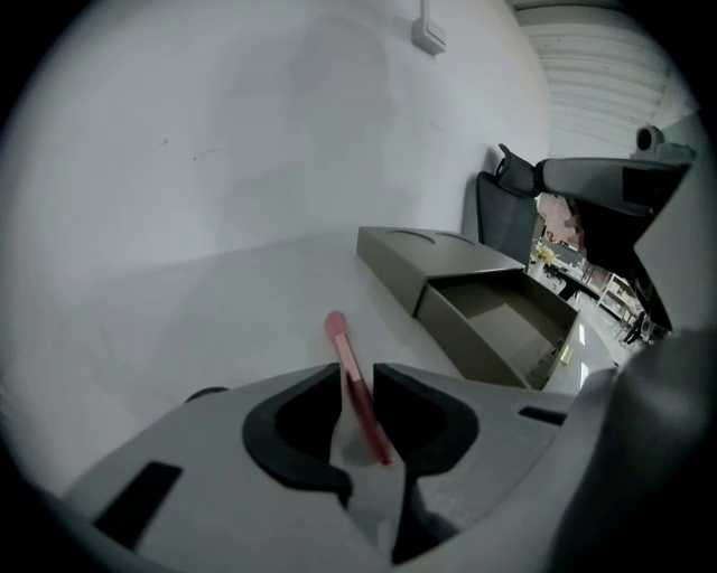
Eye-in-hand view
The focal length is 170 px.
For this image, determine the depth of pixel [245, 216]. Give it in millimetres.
256 millimetres.

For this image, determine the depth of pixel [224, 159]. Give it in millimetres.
193 millimetres.

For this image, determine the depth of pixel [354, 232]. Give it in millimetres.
380 millimetres.

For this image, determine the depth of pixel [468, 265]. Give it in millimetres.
182 millimetres.

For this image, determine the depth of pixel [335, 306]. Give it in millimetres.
178 millimetres.

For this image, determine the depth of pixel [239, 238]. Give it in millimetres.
268 millimetres.

